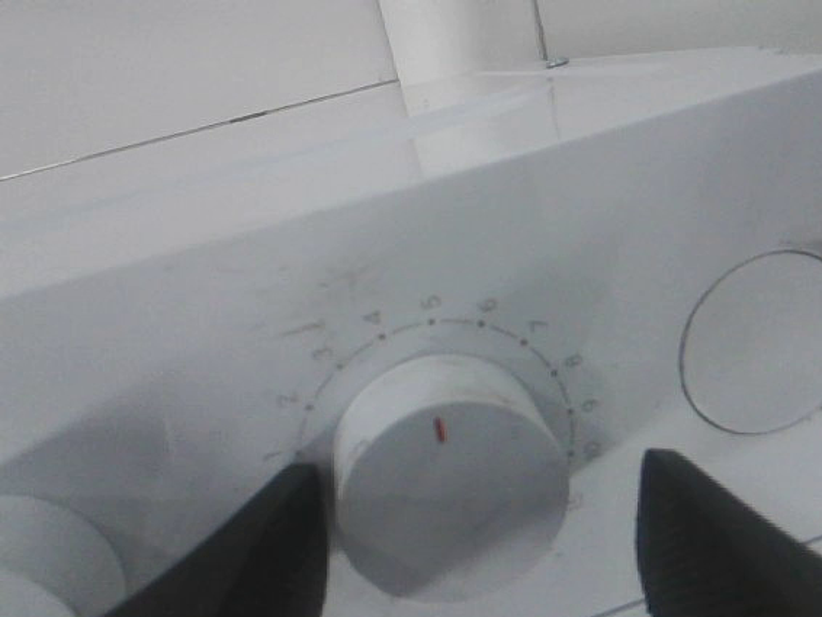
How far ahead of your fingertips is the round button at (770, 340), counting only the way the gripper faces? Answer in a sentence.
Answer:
The remaining forward travel before the fingers are even with the round button at (770, 340) is 1.8 cm.
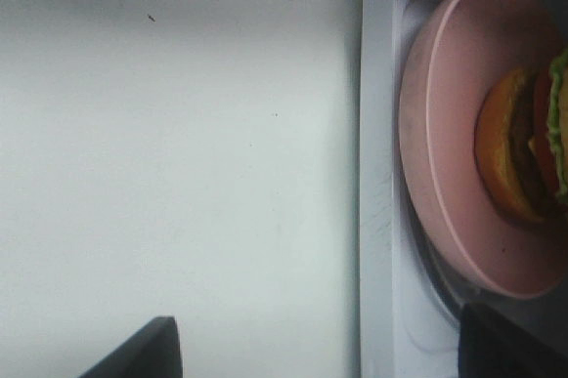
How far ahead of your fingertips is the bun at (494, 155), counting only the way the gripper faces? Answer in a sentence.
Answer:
The remaining forward travel before the fingers are even with the bun at (494, 155) is 20.1 cm.
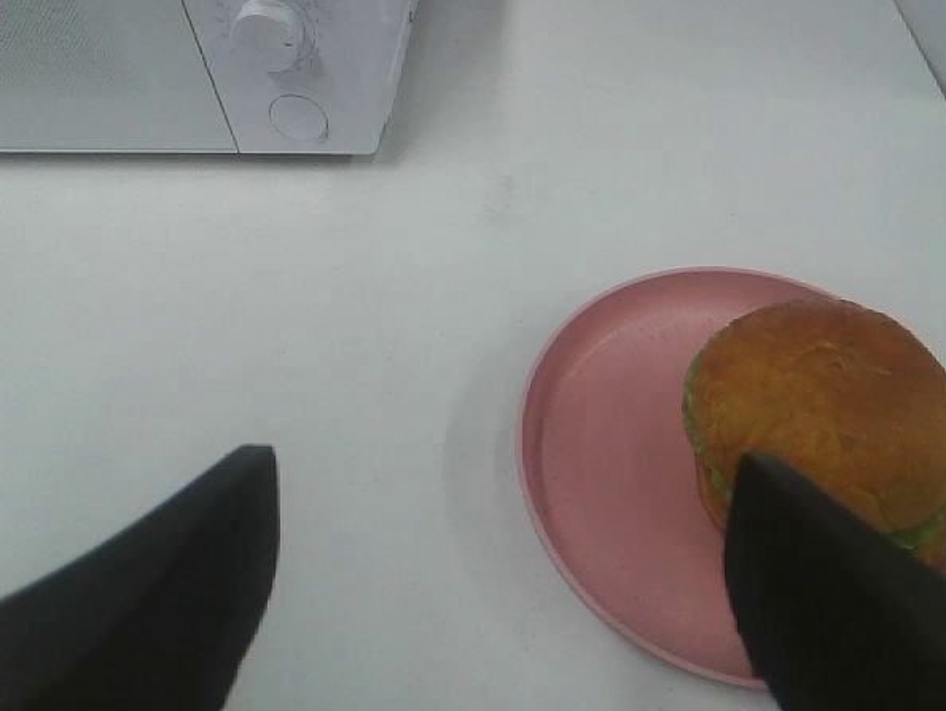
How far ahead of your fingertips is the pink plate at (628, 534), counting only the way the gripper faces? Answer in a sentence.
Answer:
The remaining forward travel before the fingers are even with the pink plate at (628, 534) is 18.9 cm.
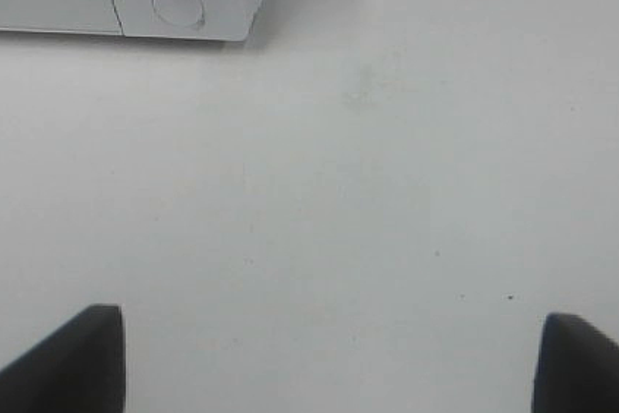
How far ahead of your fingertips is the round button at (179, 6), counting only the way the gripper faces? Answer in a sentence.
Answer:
The remaining forward travel before the fingers are even with the round button at (179, 6) is 41.9 cm.
